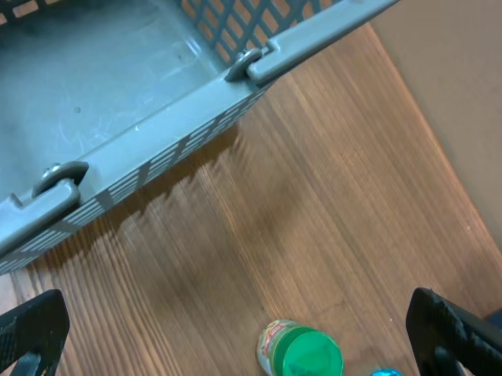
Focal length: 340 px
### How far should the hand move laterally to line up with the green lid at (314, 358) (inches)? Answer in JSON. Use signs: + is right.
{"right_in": 2.9}

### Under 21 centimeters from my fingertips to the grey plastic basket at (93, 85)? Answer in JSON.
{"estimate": false}

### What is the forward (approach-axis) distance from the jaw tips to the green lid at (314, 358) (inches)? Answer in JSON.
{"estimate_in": 6.1}

